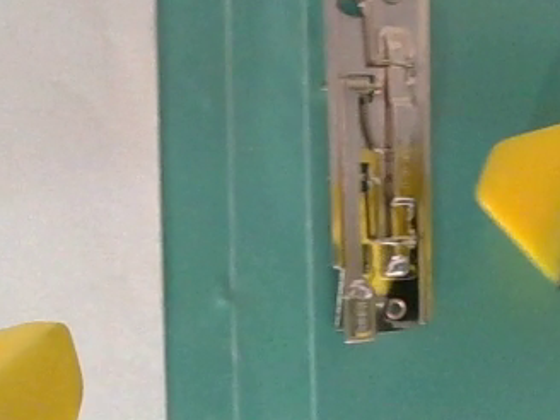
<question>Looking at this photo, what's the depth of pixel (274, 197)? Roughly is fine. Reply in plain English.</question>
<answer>The camera sees pixel (274, 197) at a depth of 18 centimeters.</answer>
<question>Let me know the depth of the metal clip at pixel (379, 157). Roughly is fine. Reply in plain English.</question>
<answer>From the viewpoint of this photo, the metal clip at pixel (379, 157) is 18 centimeters away.</answer>
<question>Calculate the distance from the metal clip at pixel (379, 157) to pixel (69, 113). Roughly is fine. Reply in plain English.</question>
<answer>The Euclidean distance from the metal clip at pixel (379, 157) to pixel (69, 113) measures 8 centimeters.</answer>
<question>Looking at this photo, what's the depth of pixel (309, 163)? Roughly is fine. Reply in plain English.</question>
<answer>The camera is separated from pixel (309, 163) by 18 centimeters.</answer>
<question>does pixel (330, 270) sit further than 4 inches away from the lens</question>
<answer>Yes.</answer>
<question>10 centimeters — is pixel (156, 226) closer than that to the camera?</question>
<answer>No.</answer>
